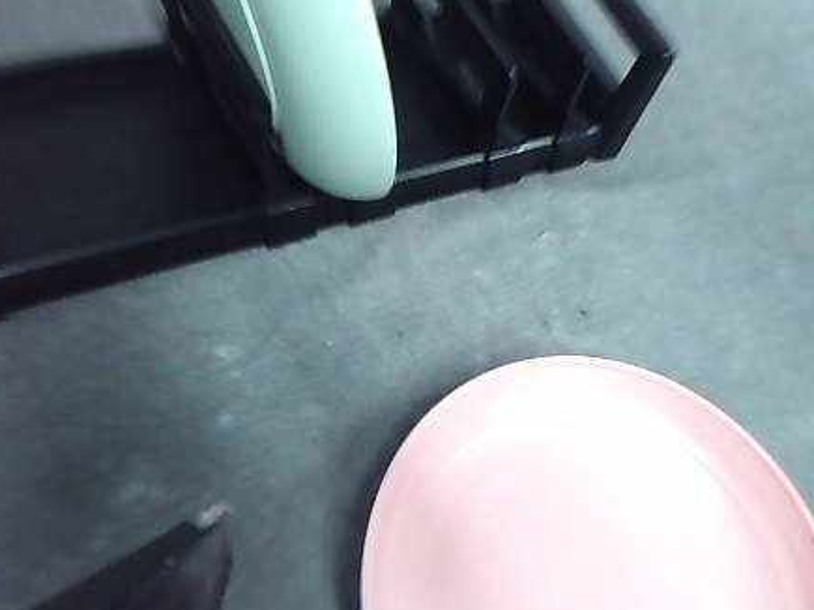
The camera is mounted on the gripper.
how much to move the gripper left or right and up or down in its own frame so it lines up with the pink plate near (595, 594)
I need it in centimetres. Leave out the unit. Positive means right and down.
2.7, 15.6
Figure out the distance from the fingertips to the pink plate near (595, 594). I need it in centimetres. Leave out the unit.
24.4
